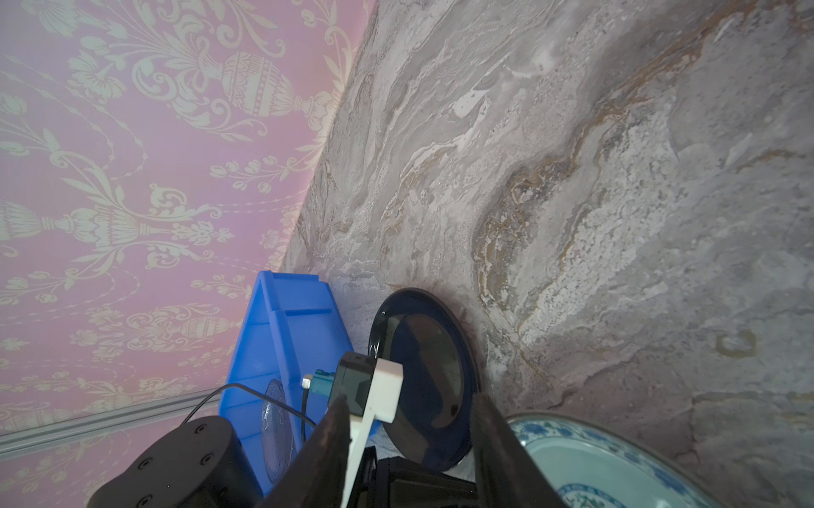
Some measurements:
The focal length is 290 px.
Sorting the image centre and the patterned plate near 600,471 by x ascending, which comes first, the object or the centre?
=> the centre
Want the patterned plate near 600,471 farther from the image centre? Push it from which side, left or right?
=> left
